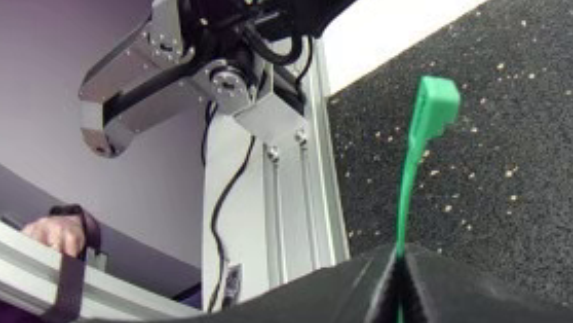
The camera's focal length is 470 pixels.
The camera is separated from point [228, 126] by 69.9 cm.
Seen from the camera, point [218, 291] lies at a depth of 52.0 cm.
Point [387, 149] sits 43.9 cm from the camera.
Relative to the camera, point [235, 280] sits at a depth of 52.3 cm.
Between point [526, 188] and point [155, 186], the one that comes first in depth is point [526, 188].
Measured from the camera, point [399, 116] is 44.8 cm away.
Going straight from point [155, 186] to point [526, 188] covers 157.8 cm.
